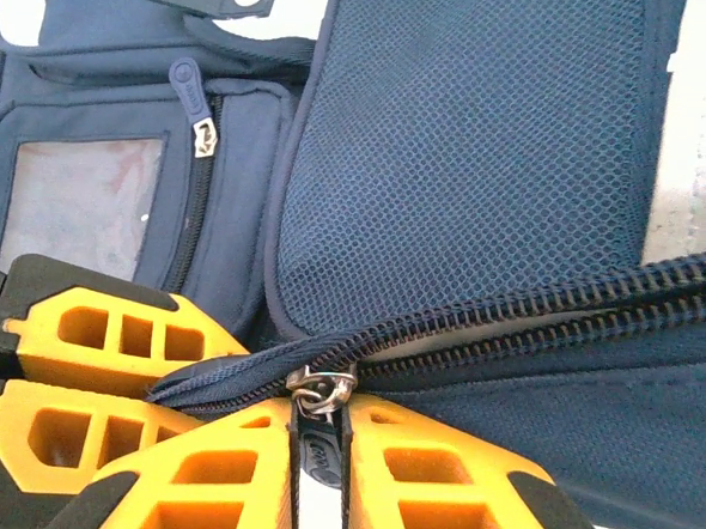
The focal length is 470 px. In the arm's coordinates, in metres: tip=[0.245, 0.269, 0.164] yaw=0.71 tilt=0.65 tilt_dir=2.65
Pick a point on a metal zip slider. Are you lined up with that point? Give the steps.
Metal zip slider: pixel (323, 387)
Spot straight below the gripper: (330, 427)
Error right in the image: about -0.001 m
Error up in the image: about 0.008 m
Image right, in the arm's axes = (cos(yaw), sin(yaw)) = (cos(0.71), sin(0.71)) = (0.758, 0.652)
Image up, in the arm's axes = (-sin(yaw), cos(yaw)) = (-0.652, 0.758)
Move = error right * image right + error up * image up = -0.001 * (0.758, 0.652) + 0.008 * (-0.652, 0.758) = (-0.006, 0.005) m
Goal = tip + move = (0.245, 0.269) + (-0.006, 0.005) = (0.239, 0.274) m
Distance to move = sqrt((-0.006)^2 + 0.005^2) = 0.008 m
Lined up (within 0.02 m)? 0.008 < 0.02, so yes
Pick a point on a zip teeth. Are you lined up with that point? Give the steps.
Zip teeth: pixel (539, 311)
Spot straight below the gripper: (330, 427)
Error right in the image: about 0.039 m
Error up in the image: about 0.022 m
Image right, in the arm's axes = (cos(yaw), sin(yaw)) = (cos(0.71), sin(0.71)) = (0.758, 0.652)
Image up, in the arm's axes = (-sin(yaw), cos(yaw)) = (-0.652, 0.758)
Move = error right * image right + error up * image up = 0.039 * (0.758, 0.652) + 0.022 * (-0.652, 0.758) = (0.015, 0.042) m
Goal = tip + move = (0.245, 0.269) + (0.015, 0.042) = (0.260, 0.311) m
Distance to move = sqrt(0.015^2 + 0.042^2) = 0.045 m
Lined up (within 0.02 m)? 0.045 >= 0.02, so no
